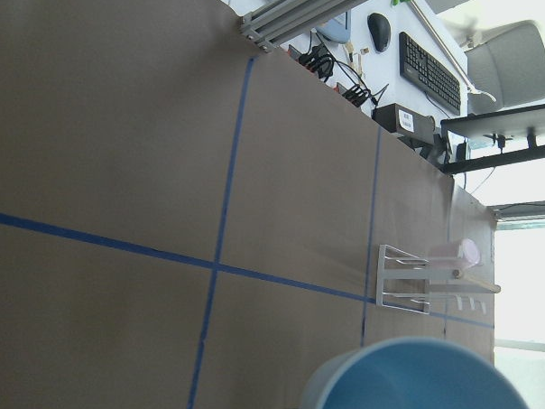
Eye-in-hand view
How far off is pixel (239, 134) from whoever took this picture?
652 millimeters
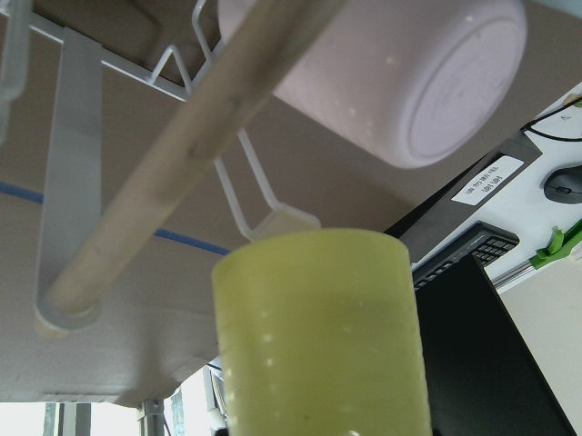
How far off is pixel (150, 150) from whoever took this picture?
98 millimeters
